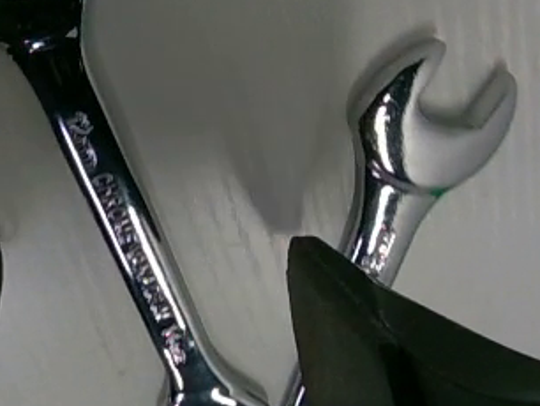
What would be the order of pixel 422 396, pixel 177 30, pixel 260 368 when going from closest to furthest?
pixel 422 396, pixel 177 30, pixel 260 368

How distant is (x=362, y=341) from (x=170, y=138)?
0.066 metres

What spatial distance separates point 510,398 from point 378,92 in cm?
9.1

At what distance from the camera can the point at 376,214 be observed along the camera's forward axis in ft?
0.523

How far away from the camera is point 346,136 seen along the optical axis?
0.496ft

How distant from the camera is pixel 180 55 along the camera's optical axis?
0.443 ft

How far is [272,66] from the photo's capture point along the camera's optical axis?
140mm

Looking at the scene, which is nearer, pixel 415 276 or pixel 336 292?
pixel 336 292

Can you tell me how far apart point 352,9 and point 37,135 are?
0.068 m

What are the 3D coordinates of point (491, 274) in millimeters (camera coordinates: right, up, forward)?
(54, -17, 180)

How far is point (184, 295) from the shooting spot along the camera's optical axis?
16.5 centimetres

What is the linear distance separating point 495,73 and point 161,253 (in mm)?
81

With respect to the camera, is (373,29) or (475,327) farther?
(475,327)

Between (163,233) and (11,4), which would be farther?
(163,233)

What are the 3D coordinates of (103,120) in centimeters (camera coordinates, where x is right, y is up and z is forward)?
(-3.4, 1.7, 13.7)

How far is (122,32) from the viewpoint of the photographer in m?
0.130

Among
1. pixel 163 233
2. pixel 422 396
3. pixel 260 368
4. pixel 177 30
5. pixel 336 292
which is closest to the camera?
pixel 422 396

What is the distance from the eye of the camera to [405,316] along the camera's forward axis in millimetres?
100

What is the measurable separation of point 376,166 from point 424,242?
2.8cm

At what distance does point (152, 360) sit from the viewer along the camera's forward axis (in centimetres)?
17.5

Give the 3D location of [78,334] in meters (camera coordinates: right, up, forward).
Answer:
(-0.047, -0.033, 0.167)

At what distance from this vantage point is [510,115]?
15.6cm
